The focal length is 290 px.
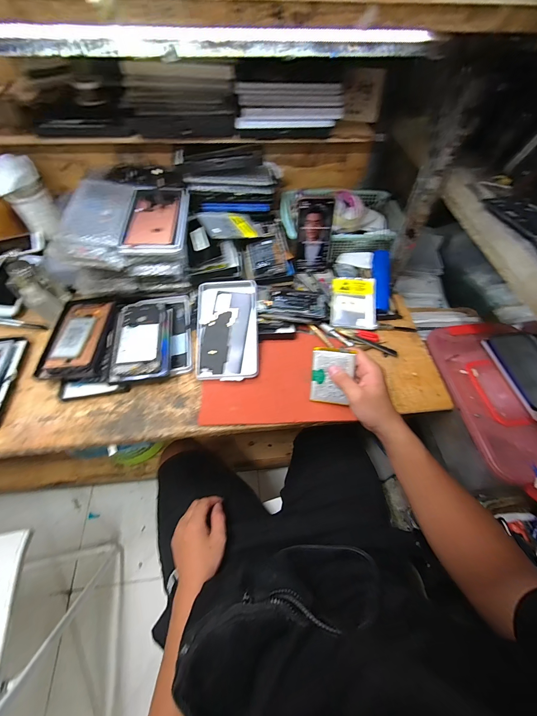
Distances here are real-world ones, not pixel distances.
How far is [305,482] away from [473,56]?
0.688m

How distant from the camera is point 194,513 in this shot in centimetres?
48.8

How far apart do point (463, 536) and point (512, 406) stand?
26.4cm

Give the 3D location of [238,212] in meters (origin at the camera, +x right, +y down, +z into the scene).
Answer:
(-0.064, -0.315, 0.664)

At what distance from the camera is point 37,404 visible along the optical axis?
47.6cm

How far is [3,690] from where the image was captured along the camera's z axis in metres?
0.490

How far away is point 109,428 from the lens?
1.495 feet

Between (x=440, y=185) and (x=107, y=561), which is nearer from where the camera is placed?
(x=440, y=185)

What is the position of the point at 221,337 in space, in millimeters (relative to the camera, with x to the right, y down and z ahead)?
(-82, -34, 522)

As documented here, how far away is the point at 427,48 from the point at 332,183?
38.4 cm

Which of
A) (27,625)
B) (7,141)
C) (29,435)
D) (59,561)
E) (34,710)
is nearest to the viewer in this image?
(29,435)

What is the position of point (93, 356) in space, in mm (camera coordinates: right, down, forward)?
(-285, -1, 495)

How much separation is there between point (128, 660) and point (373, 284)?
3.750ft

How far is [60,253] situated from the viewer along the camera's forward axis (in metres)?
0.496

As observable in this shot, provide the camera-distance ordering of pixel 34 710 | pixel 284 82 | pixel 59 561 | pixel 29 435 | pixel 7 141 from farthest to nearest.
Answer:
1. pixel 59 561
2. pixel 34 710
3. pixel 7 141
4. pixel 284 82
5. pixel 29 435

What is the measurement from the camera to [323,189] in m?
0.730

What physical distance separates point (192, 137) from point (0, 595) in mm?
924

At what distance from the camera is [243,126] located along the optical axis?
0.555m

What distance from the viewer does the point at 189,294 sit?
1.983 ft

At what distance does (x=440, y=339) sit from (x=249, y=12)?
0.567m

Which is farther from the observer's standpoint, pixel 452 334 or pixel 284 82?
pixel 452 334

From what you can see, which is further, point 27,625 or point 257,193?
point 27,625

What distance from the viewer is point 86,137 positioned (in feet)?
1.885
